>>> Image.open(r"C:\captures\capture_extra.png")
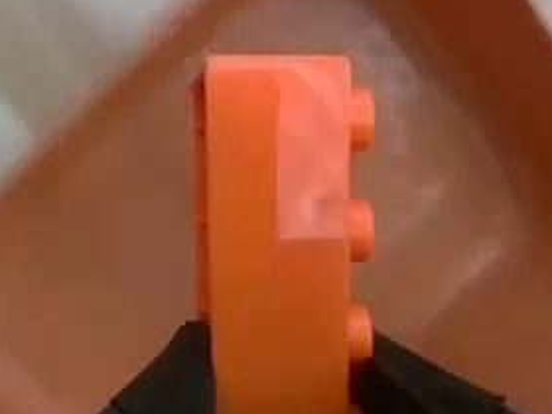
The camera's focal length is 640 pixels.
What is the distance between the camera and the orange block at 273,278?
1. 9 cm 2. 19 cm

1.

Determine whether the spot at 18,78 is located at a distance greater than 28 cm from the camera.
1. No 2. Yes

1.

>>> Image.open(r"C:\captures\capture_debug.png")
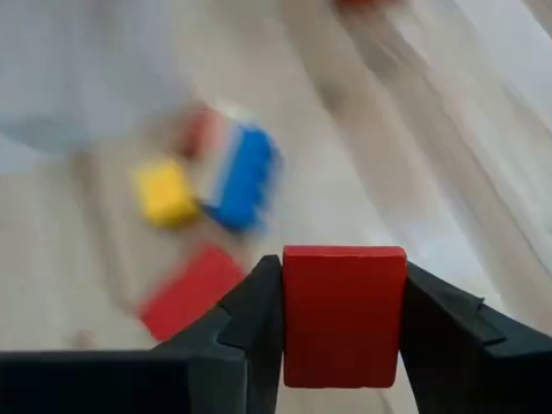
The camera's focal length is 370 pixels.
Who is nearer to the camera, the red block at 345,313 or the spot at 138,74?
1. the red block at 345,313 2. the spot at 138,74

1.

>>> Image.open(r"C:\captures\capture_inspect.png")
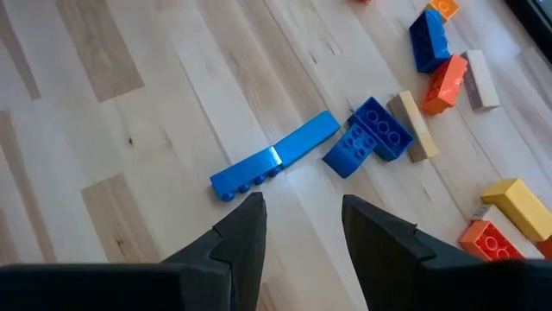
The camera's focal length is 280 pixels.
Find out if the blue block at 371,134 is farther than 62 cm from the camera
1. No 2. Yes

1.

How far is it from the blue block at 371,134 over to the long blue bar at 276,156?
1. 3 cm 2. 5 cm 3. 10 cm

3.

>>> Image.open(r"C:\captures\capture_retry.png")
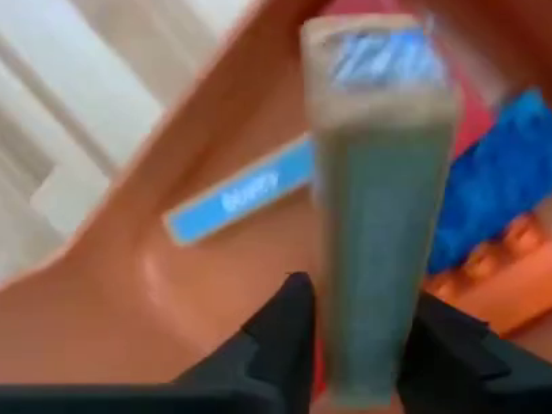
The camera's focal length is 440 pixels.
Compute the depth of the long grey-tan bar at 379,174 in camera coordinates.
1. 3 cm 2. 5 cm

2.

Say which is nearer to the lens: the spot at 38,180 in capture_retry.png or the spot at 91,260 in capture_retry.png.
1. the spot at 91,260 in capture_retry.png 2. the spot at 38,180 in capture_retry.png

1.

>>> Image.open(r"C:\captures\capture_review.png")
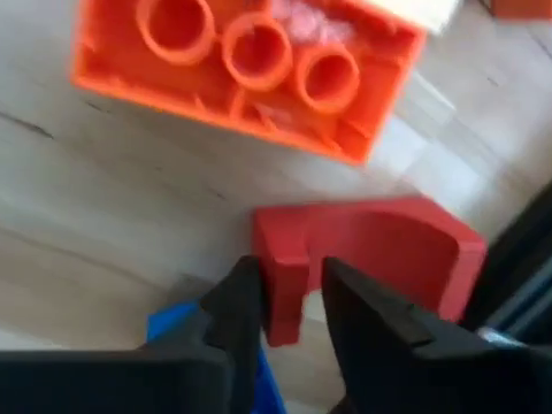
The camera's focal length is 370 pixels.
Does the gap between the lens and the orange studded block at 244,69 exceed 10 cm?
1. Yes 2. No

2.

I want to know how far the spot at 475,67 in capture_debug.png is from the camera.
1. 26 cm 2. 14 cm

1.

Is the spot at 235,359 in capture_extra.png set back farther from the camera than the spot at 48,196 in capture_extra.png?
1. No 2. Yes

1.

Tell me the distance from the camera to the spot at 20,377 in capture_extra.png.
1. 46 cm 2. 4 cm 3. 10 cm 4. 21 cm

4.

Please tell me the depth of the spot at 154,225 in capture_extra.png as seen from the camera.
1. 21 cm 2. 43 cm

1.

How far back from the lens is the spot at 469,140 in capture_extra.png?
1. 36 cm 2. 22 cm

2.

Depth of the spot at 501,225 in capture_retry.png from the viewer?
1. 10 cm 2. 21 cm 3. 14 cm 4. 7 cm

3.

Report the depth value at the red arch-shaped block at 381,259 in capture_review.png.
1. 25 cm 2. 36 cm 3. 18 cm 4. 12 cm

4.

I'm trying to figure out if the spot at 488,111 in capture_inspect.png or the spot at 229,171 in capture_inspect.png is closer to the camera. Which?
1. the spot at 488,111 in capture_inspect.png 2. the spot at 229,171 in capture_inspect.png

2.

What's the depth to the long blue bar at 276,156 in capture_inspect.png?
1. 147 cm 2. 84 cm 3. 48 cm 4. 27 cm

4.

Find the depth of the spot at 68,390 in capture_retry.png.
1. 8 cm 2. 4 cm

2.

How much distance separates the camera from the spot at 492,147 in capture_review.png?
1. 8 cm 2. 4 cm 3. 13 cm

3.

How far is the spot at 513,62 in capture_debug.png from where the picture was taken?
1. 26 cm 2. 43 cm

1.

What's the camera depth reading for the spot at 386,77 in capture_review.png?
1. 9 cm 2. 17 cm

1.

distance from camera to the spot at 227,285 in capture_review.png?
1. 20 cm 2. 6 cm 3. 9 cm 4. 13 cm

3.

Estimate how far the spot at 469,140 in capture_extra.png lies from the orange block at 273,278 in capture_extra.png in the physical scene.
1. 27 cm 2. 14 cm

2.

